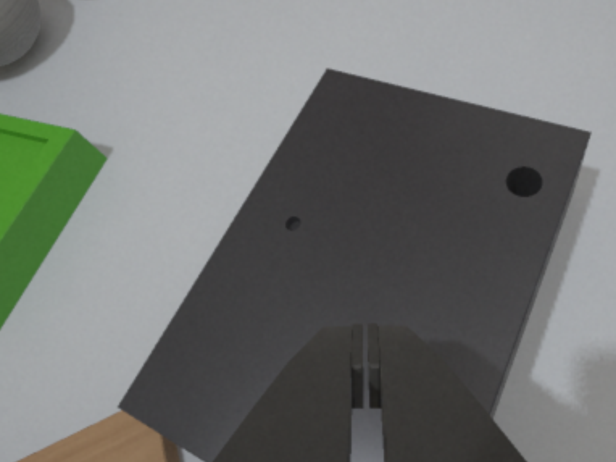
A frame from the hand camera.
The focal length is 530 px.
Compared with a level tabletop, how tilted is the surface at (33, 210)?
About 89°.
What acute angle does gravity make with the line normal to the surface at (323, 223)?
About 0°.
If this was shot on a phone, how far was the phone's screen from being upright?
About 59°.
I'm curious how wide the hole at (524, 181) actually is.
About 0.4 in.
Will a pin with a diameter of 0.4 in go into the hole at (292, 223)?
No.
